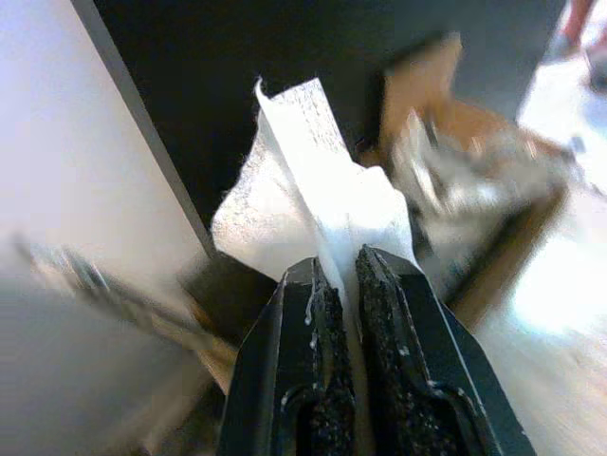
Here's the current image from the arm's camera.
Q1. Which of these two is further from the camera: the spot at x=394, y=338, the crumpled white paper tissue at x=303, y=190?
A. the spot at x=394, y=338 B. the crumpled white paper tissue at x=303, y=190
A1. B

Q2. Is the spot at x=340, y=301 set back farther from the camera than the spot at x=500, y=177?
A. No B. Yes
A2. A

Q3. What is the distance between the camera and the spot at x=259, y=190?
A. 0.03 m B. 0.12 m C. 0.02 m D. 0.06 m
A3. B

Q4. Identify the one closer to the camera: the spot at x=525, y=194 or the spot at x=249, y=375.
A. the spot at x=525, y=194 B. the spot at x=249, y=375
A4. B

Q5. Looking at this photo, what's the depth of the spot at x=413, y=369?
A. 0.11 m B. 0.06 m
A5. B

Q6. Could you tell me how far apart the crumpled white paper tissue at x=303, y=190 and the spot at x=249, y=375 really are?
A. 0.05 m B. 0.03 m
A6. A

